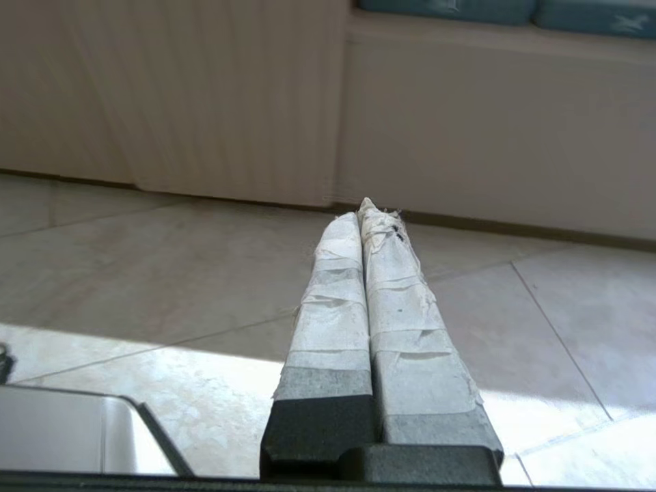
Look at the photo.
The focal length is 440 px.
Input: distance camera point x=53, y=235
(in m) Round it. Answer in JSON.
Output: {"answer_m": 0.92}
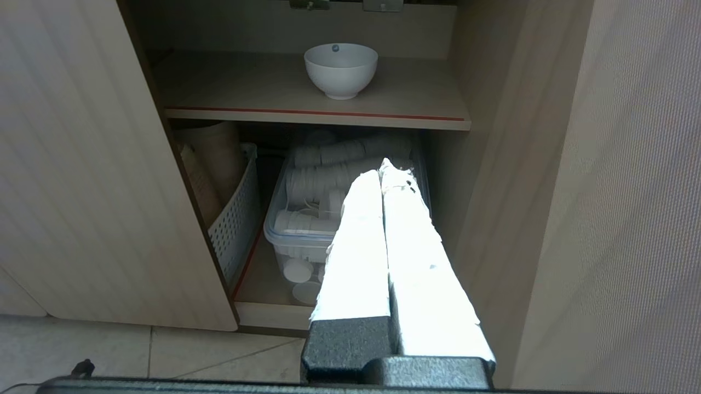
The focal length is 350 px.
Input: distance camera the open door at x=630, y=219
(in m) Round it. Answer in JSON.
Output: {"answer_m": 0.21}
